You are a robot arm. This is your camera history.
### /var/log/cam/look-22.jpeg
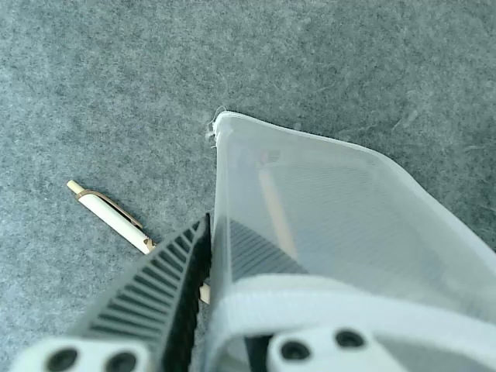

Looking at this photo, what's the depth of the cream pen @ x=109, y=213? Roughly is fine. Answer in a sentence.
The depth is 238 millimetres.
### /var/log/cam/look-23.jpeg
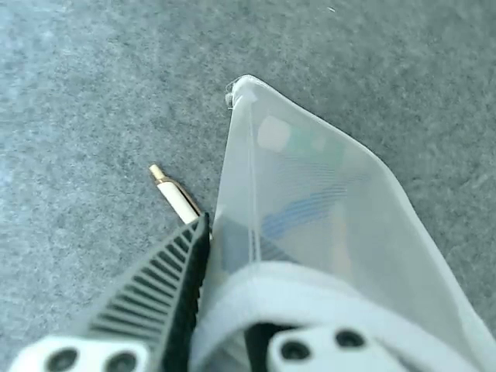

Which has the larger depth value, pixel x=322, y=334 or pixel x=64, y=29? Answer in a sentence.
That's pixel x=64, y=29.
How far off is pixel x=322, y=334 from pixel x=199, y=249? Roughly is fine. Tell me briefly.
Just about 57 millimetres.
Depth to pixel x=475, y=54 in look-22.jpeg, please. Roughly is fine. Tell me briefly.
Close to 257 millimetres.
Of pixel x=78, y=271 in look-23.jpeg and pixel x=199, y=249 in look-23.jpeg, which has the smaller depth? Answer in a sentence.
Pretty sure it's pixel x=199, y=249 in look-23.jpeg.
